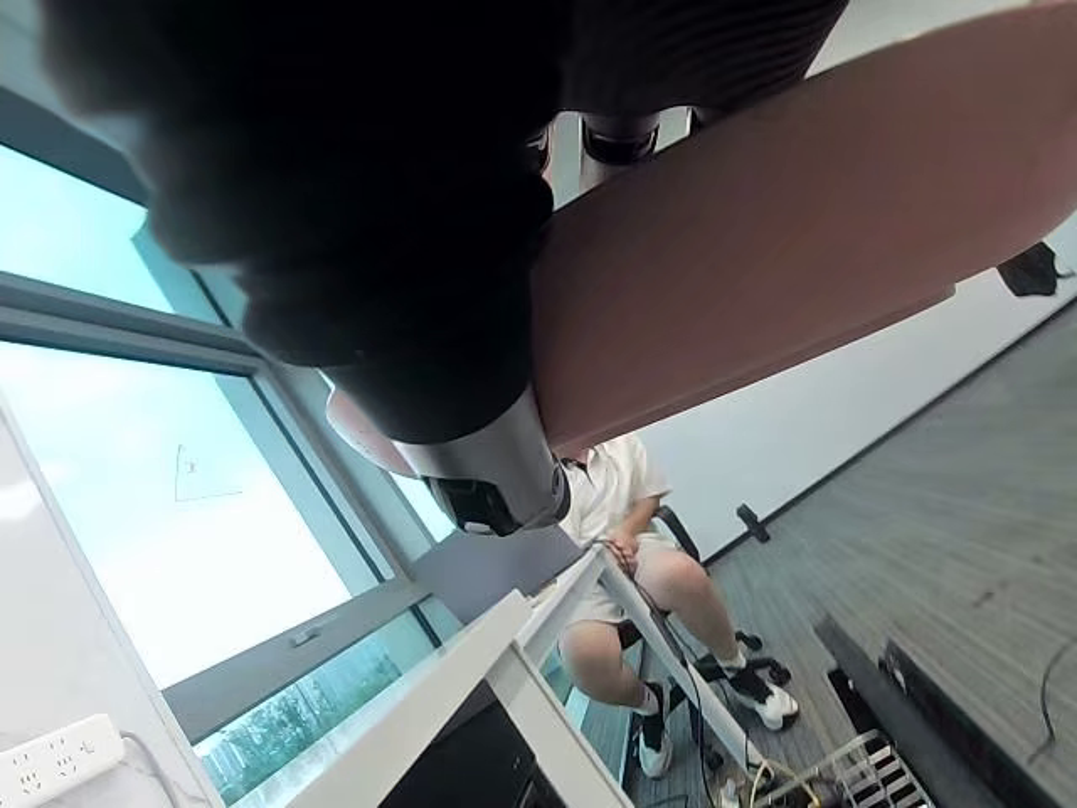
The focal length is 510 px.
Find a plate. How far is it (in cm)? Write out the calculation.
Position in the image: (808, 234)
Opposite edges: (763, 104), (864, 336)
Apparent size = √((864 - 763)² + (336 - 104)²) = 253 px
True size ≈ 4.3 cm
Depth = focal length · true size / apparent size = 510 · 4.3 / 253 = 8.7 cm
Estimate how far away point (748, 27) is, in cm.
6.5
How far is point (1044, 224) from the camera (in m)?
0.085
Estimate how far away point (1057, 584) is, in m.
1.138
